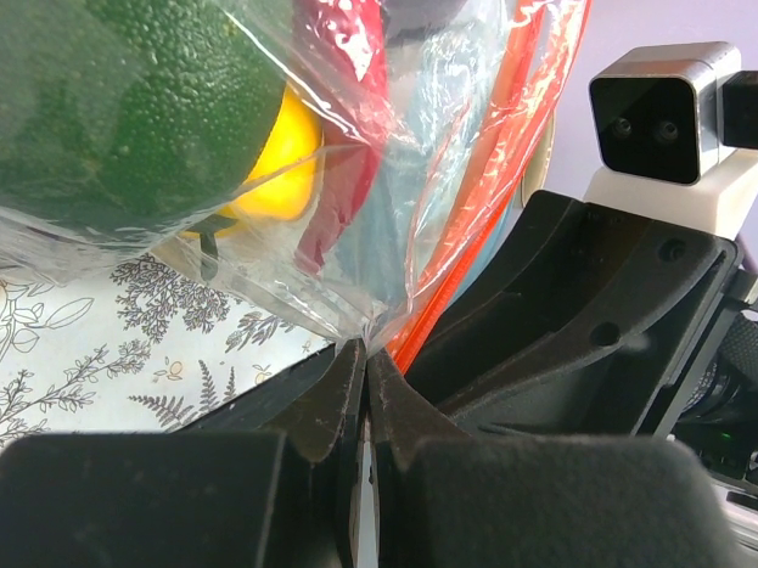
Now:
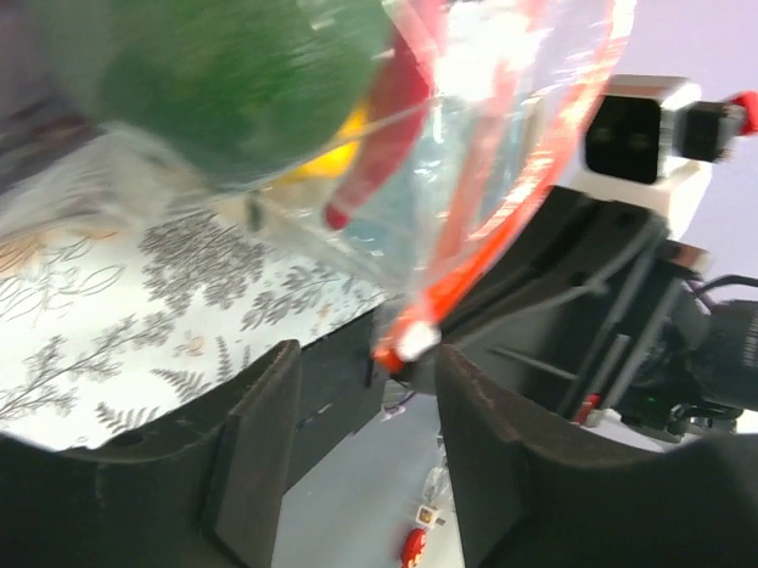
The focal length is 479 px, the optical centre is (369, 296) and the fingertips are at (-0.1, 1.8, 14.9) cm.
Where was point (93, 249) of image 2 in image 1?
[59, 284]
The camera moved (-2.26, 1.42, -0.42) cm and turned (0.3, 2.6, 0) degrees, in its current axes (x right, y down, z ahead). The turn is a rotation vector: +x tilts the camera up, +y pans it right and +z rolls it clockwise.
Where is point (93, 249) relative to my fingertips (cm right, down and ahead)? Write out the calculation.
In image 1: (59, 284)
Lens distortion: small
Without the rotation = (59, 284) rotated by (-0.3, -2.6, 0) degrees = (27, 286)
Parallax in x = 27 - 93 = -66 px
Pixels from centre = 27 - 369 = -342 px
Depth = (focal length × move right - pixels from centre × move ahead) / parallax = (479 × (-2.26) - (-342) × (-0.42)) / (-66) = (-1082.54 - 143.64) / (-66) = -1226.18 / (-66) = 18.6 cm
Right of the camera = (x - centre x) × depth / focal length = (93 - 369) × 18.6 / 479 = -10.7 cm
Down from the camera = (y - centre y) × depth / focal length = (249 - 296) × 18.6 / 479 = -1.8 cm
From the fingertips = (right, down, depth) - fingertips = (-10.7, -1.8, 18.6) - (-0.1, 1.8, 14.9) = (-10.6, -3.6, 3.7) cm
If I closed now, would that point be between the fingertips? no
